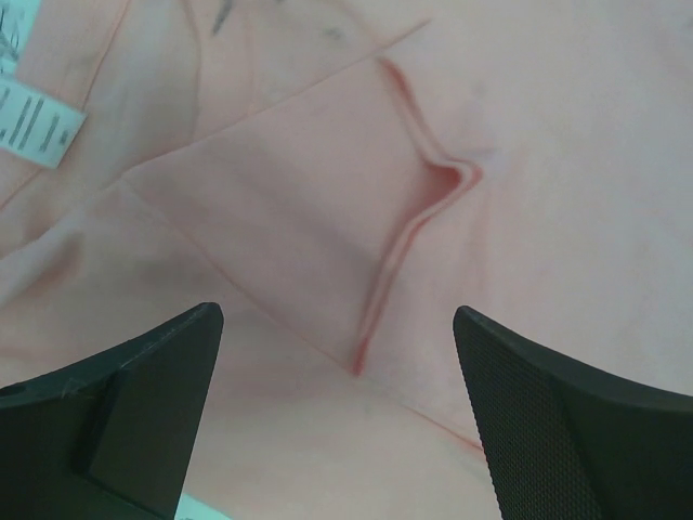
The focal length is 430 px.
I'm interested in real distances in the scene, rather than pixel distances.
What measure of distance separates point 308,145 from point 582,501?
6.04 inches

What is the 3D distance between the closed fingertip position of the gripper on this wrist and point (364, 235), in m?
0.05

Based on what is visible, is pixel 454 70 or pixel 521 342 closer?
pixel 521 342

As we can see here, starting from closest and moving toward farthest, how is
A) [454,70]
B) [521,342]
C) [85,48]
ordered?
[521,342] → [85,48] → [454,70]

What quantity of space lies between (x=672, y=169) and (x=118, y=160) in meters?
0.26

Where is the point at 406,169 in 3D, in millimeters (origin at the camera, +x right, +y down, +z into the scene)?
(31, -42, 190)

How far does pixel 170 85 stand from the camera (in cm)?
17.2

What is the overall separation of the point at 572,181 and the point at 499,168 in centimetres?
3.9

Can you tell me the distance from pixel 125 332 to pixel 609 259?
0.23 meters

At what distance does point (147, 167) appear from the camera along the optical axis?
17.4 cm

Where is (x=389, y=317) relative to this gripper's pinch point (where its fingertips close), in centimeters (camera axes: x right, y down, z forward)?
(2.5, 0.7, 4.7)

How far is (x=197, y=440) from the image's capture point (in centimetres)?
18.8

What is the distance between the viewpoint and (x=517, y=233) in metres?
0.20

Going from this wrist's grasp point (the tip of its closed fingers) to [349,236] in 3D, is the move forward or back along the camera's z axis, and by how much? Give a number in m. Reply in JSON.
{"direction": "forward", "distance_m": 0.040}

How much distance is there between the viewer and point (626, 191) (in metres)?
0.21

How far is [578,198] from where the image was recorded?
8.07 inches

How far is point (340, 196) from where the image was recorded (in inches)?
7.36

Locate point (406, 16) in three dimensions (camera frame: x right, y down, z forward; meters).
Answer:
(0.030, -0.107, 0.183)

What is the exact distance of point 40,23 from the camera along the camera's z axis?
0.16 m

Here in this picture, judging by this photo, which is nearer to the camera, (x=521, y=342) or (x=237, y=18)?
(x=521, y=342)

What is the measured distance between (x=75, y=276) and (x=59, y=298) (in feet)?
0.04

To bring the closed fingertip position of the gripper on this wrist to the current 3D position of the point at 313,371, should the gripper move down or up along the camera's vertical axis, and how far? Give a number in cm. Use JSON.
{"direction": "down", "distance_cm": 3.1}

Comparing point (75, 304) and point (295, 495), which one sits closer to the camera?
point (75, 304)

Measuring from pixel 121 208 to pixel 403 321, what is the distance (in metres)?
0.13

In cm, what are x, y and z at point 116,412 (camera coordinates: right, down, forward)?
(-4.3, 2.9, 8.2)

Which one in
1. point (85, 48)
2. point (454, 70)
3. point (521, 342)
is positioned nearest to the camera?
point (521, 342)

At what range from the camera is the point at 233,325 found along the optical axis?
186 millimetres
